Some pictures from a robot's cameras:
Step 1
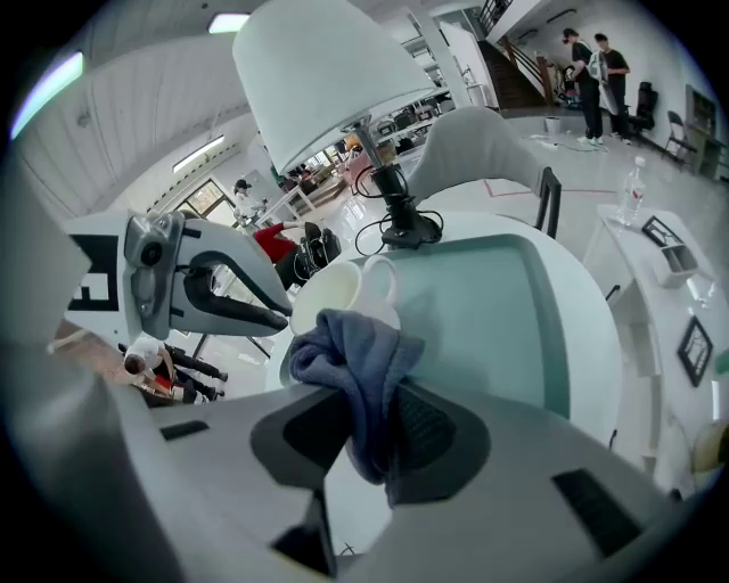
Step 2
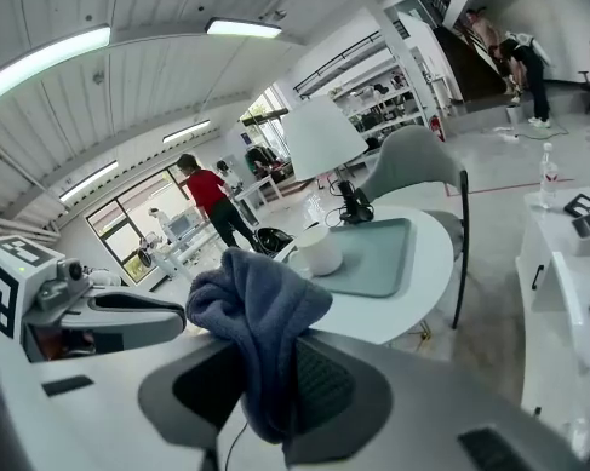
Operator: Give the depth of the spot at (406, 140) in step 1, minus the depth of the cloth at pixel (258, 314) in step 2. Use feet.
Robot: 7.8 ft
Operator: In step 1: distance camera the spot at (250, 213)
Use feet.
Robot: 8.3 ft
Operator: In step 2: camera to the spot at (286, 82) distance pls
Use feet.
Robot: 13.1 ft
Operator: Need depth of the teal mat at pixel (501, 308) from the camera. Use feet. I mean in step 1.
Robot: 0.5 ft
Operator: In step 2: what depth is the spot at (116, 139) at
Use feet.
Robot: 6.3 ft
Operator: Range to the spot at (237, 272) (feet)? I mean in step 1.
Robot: 0.4 ft
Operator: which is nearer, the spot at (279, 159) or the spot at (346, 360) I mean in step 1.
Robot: the spot at (346, 360)
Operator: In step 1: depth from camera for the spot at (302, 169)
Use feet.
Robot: 12.2 ft
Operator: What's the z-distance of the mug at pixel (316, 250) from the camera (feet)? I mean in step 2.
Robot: 1.3 ft
